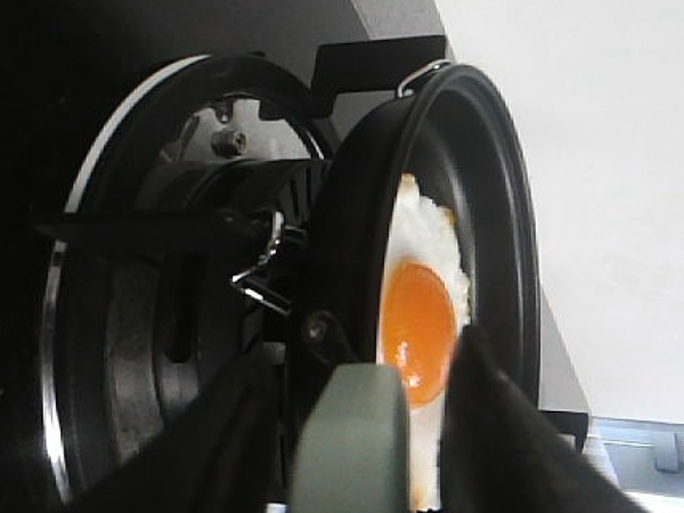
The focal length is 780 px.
Say the depth of the point at [110, 367]. Write numbers in words.
Answer: Twenty centimetres
Quick one: depth of the point at [520, 494]? Write numbers in words.
Answer: Eight centimetres
For this image, determine the depth of the point at [241, 131]. Write numbers in words.
Answer: Twenty-five centimetres
